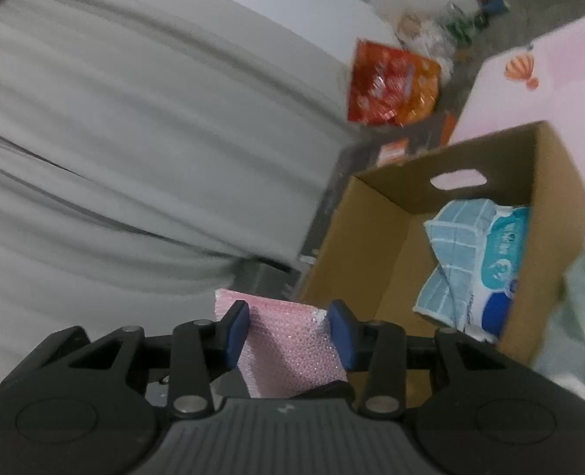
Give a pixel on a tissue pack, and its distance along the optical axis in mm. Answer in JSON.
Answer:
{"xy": [504, 266], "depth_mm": 243}

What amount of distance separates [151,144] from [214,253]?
0.591 m

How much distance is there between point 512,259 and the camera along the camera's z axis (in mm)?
238

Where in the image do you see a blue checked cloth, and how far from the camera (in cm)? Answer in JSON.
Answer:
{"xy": [456, 227], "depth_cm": 32.6}

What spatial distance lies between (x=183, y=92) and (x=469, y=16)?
5.103ft

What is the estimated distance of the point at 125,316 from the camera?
4.292ft

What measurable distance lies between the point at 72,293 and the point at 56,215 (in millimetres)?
361

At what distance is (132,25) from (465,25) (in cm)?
170.4

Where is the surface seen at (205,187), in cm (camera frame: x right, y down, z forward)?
(-40.1, -23.2, 144.8)

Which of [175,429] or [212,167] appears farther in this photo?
[212,167]

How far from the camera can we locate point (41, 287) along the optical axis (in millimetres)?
1156

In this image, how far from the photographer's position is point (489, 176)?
11.39 inches

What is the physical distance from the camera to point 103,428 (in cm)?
4.6

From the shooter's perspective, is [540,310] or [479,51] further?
[479,51]

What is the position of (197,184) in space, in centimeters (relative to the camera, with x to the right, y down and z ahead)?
(-43.5, -24.3, 143.3)

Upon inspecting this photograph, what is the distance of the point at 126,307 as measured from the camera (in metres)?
1.310

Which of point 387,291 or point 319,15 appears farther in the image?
point 319,15

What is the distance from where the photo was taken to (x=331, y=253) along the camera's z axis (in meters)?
0.416

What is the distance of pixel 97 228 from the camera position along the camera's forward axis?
4.090ft

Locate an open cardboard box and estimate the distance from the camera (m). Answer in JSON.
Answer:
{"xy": [561, 175], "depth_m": 0.179}
